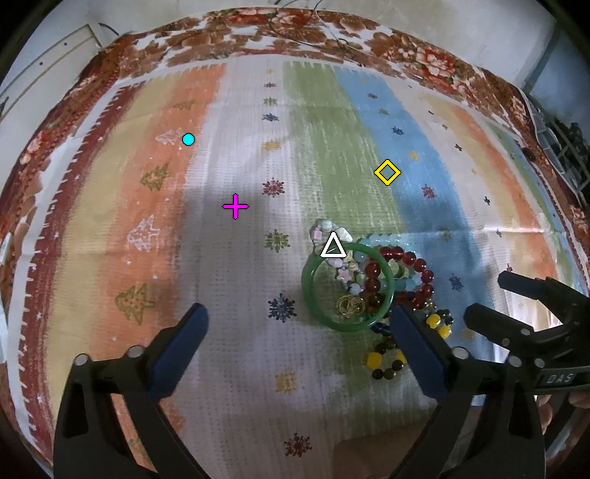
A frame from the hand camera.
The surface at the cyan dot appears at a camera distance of 23.6 cm.
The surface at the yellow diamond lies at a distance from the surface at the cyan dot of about 24.9 cm.
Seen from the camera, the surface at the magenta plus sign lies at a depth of 20.5 cm.
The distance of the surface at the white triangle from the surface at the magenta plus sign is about 9.7 cm.
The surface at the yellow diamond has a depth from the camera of 25.1 cm.
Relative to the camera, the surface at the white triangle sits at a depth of 20.1 cm.
